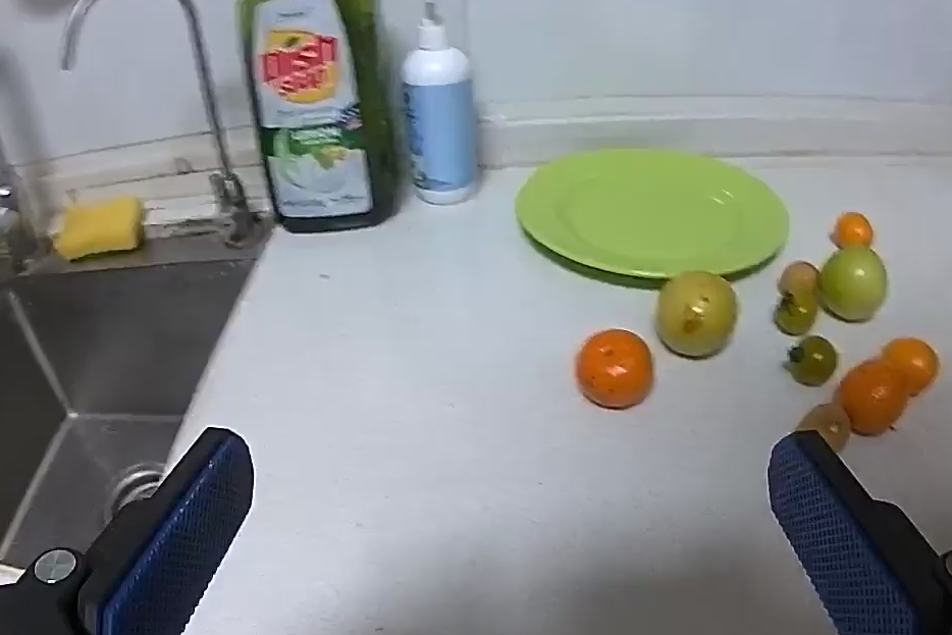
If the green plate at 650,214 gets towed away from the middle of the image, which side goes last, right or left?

Left.

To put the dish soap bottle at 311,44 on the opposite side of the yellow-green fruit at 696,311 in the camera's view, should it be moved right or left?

Right.

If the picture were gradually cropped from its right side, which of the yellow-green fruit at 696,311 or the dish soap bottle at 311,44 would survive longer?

The dish soap bottle.

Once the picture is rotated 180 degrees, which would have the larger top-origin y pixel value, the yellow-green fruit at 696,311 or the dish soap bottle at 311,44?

The dish soap bottle.

